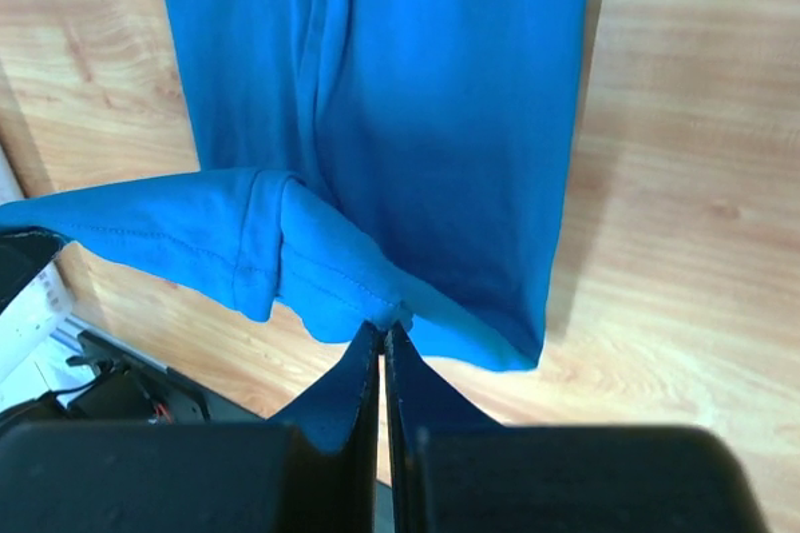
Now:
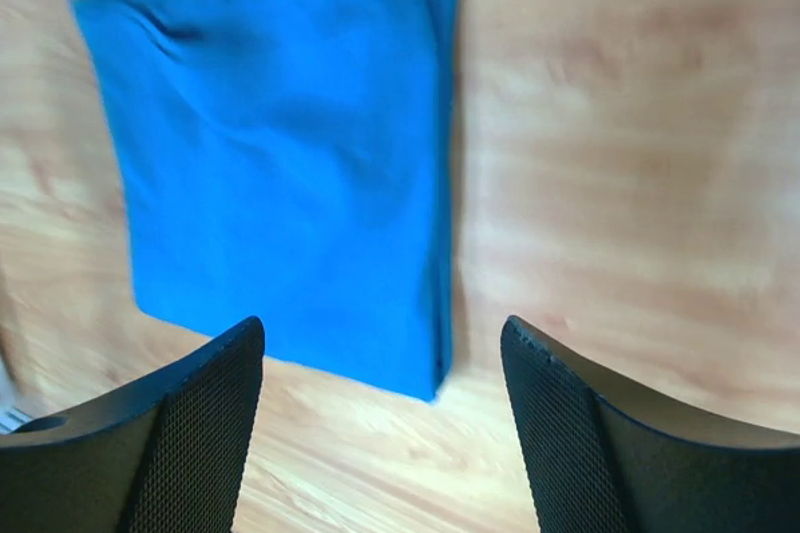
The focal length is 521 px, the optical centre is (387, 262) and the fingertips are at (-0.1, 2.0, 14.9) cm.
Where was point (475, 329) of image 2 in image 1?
[611, 222]
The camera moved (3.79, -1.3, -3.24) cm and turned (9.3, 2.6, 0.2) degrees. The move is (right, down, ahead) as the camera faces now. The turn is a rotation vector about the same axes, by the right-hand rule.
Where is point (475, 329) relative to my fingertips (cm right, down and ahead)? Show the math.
Same point in image 1: (611, 222)
Lens distortion: small
Corrected for the turn = (611, 222) rotated by (-9.3, -2.6, -0.2) degrees = (584, 306)
Disparity in x = 584 − 475 = 109 px
Pixels from centre = 584 − 387 = 197 px
Depth = (focal length × move right − pixels from centre × move ahead) / disparity = (521 × 3.79 − 197 × (-3.24)) / 109 = (1974.59 − (-638.28)) / 109 = 2612.87 / 109 = 24.0 cm
Right of the camera = (x − centre x) × depth / focal length = (475 − 387) × 24.0 / 521 = 4.1 cm
Down from the camera = (y − centre y) × depth / focal length = (329 − 262) × 24.0 / 521 = 3.1 cm
From the fingertips = (right, down, depth) − fingertips = (4.1, 3.1, 24.0) − (-0.1, 2.0, 14.9) = (4.2, 1.1, 9.1) cm
Between the fingers? no
